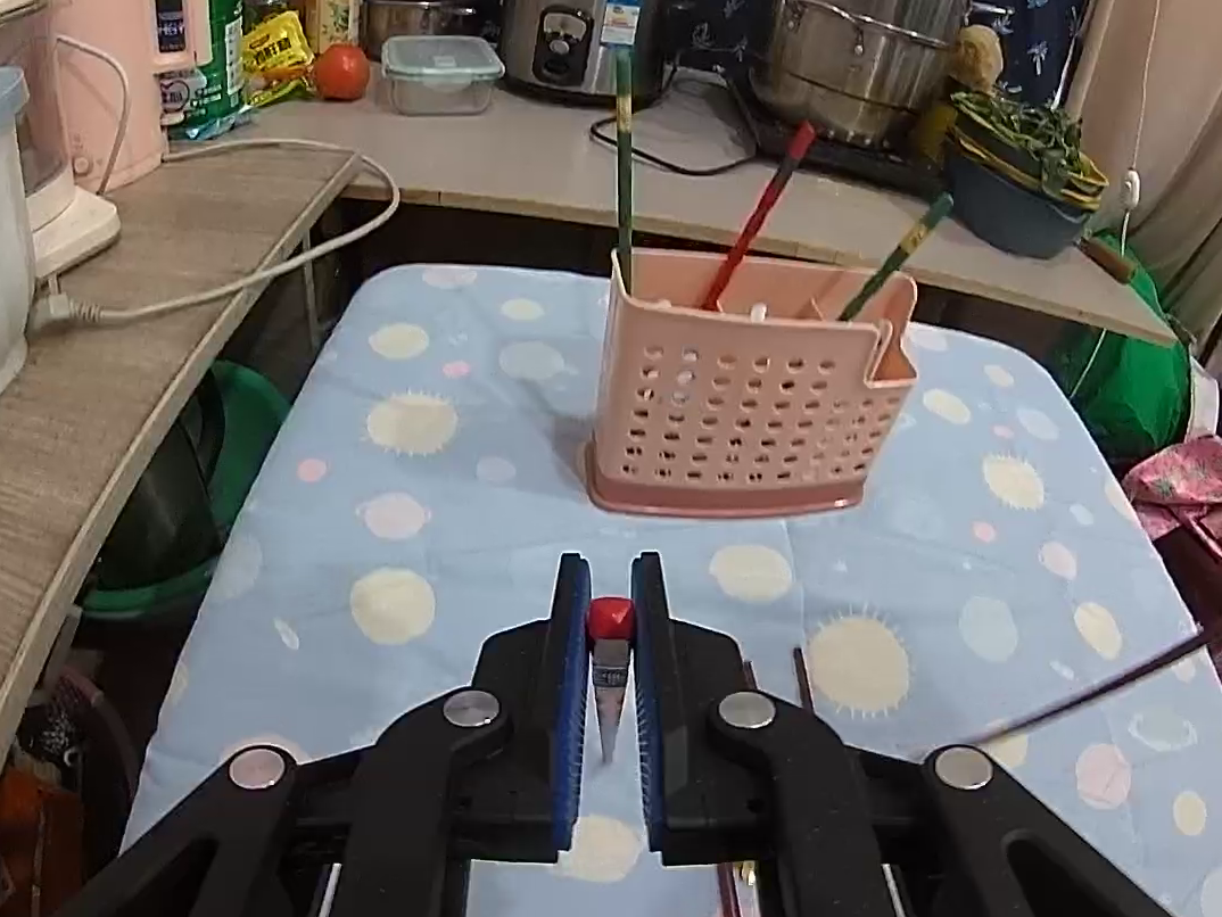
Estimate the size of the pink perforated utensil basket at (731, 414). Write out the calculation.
True span ≈ 15.8 cm
Opposite edges: (742, 516), (764, 258)
Span in the image = √((764 - 742)² + (516 - 258)²) = 259 px
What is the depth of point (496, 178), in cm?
68.5
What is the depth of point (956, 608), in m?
0.39
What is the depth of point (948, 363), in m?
0.61
